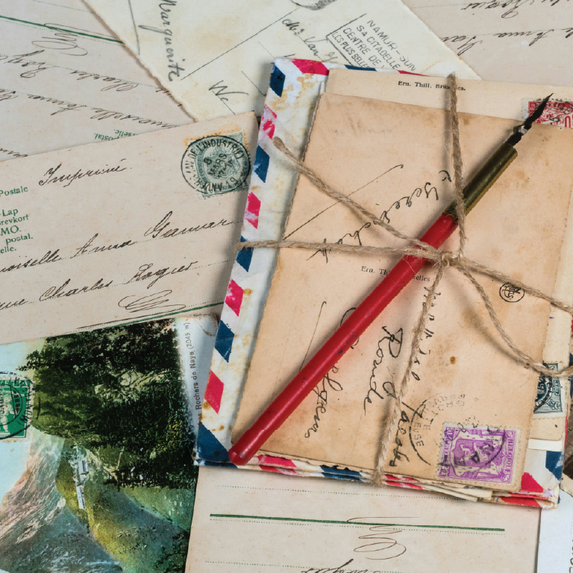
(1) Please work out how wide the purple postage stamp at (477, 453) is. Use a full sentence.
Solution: To fit around the purple postage stamp at (477, 453), the fingers should spread 0.9 inches.
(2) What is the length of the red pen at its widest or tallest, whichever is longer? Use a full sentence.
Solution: The object referred to as the red pen is roughly 5.9 inches long.
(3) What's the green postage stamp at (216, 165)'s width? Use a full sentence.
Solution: Measured across, the green postage stamp at (216, 165) comes to 0.8 inches.
